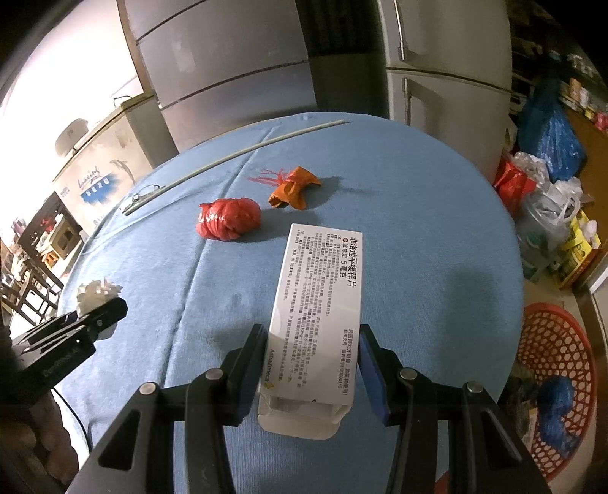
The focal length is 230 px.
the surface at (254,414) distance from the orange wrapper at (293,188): 0.24 m
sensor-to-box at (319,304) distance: 0.12 m
